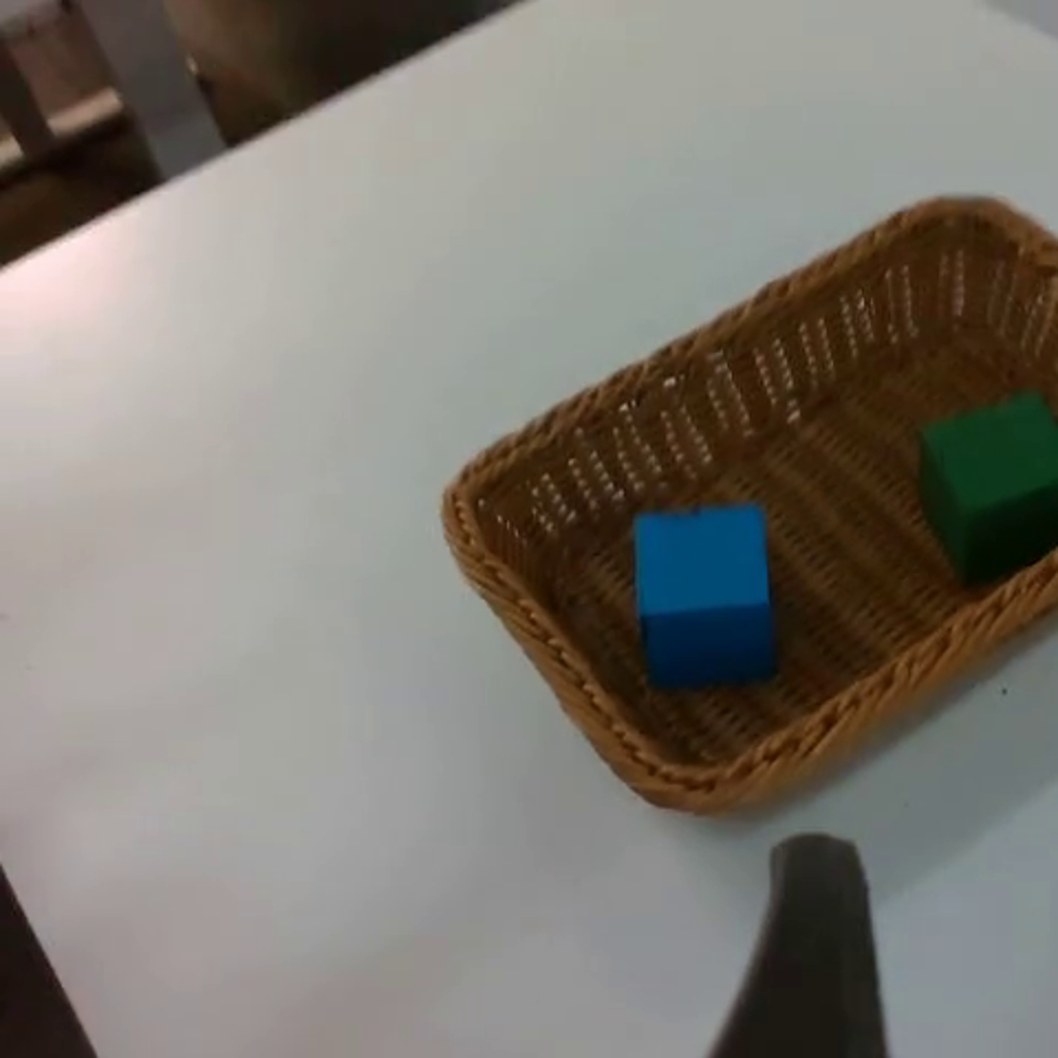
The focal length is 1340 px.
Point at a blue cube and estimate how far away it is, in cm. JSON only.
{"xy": [704, 571], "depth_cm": 50.7}
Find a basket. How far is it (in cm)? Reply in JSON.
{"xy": [787, 406], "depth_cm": 61.1}
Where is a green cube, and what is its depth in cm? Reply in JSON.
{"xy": [1001, 474], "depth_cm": 52.2}
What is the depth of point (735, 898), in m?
0.49
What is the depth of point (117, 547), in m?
0.62
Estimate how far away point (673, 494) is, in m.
0.59
